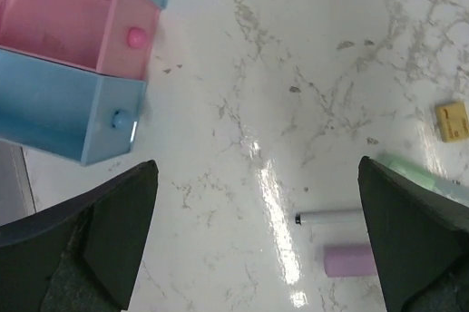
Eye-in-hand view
**For a two-finger grasp, how wide is the yellow cube? (Unit: millimetres)**
24 mm

**Find the distance between the pink bin and the camera. (Unit: millimetres)**
355 mm

**Depth of the yellow cube from the viewer? (Unit: millimetres)**
305 mm

**What's the distance from my viewpoint to the white pen? (Unit: millimetres)**
329 mm

